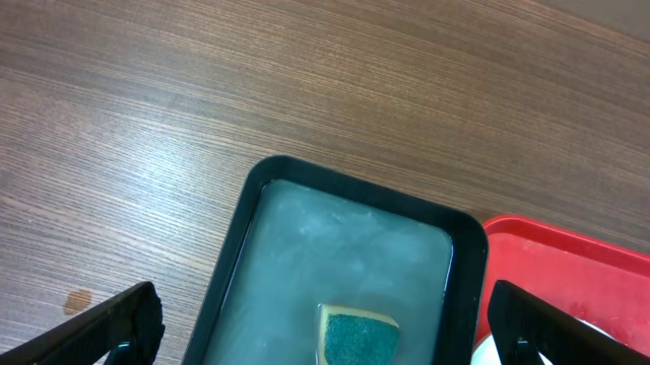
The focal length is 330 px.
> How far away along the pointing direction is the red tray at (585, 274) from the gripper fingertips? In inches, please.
6.1
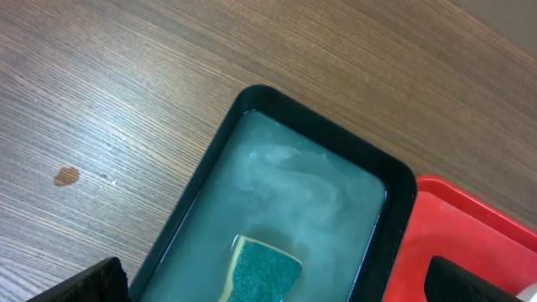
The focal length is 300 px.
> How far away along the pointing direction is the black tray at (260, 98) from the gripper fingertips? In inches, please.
8.0
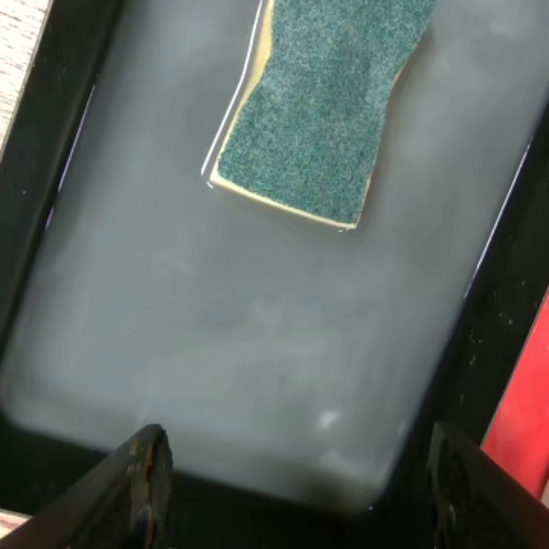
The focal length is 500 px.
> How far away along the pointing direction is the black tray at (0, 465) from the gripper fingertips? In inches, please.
2.2
